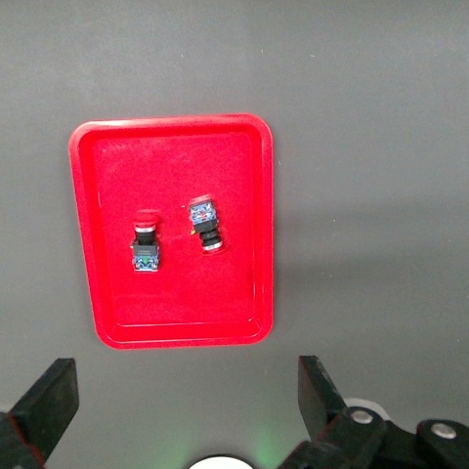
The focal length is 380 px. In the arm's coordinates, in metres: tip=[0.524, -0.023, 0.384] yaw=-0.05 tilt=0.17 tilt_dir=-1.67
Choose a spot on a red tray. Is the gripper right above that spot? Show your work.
Red tray: pixel (135, 165)
Spot straight below the gripper: (207, 217)
Offset right in the picture ≈ -0.097 m
Offset up in the picture ≈ 0.070 m
Picture right, in the arm's axes = (cos(yaw), sin(yaw)) = (cos(-0.05), sin(-0.05)) = (0.999, -0.050)
Picture up, in the arm's axes = (-sin(yaw), cos(yaw)) = (0.050, 0.999)
Move = offset right · picture right + offset up · picture up = -0.097 · (0.999, -0.050) + 0.070 · (0.050, 0.999) = (-0.093, 0.075) m
New position = tip + move = (0.524, -0.023) + (-0.093, 0.075) = (0.431, 0.052) m
Distance to move = √((-0.093)² + 0.075²) = 0.119 m
Lined up (within 0.02 m)? 0.119 ≥ 0.02, so no
